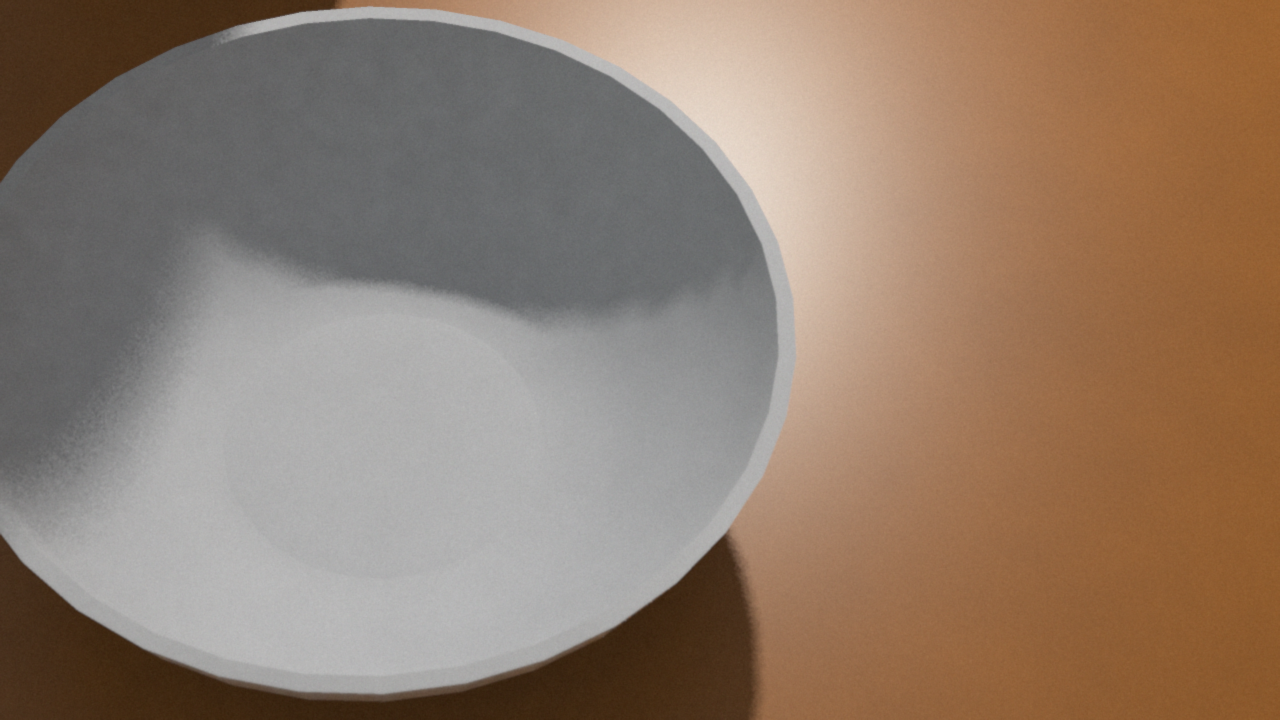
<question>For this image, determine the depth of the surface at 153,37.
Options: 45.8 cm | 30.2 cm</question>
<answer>45.8 cm</answer>
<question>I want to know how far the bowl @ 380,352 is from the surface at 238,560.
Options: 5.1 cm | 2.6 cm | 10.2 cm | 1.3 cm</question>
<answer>5.1 cm</answer>
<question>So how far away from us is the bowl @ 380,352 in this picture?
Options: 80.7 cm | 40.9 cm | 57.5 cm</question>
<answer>40.9 cm</answer>
